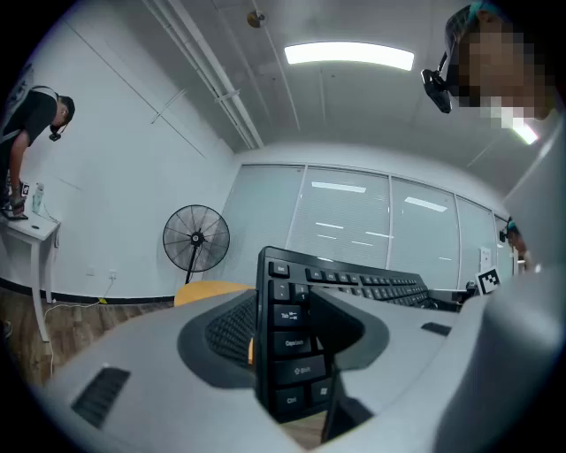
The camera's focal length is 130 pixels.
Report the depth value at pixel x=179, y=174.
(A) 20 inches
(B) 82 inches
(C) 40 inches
(C)
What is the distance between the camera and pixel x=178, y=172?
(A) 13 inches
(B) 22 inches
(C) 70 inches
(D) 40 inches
(D)
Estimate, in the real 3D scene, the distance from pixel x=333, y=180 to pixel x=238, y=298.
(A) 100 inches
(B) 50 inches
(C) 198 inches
(B)
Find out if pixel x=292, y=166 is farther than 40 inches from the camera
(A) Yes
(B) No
(A)
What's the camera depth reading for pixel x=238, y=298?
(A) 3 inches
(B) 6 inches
(A)
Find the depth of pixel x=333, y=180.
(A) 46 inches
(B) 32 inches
(A)
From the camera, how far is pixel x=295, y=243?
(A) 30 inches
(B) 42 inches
(B)
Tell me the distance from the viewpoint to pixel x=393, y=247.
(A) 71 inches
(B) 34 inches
(B)
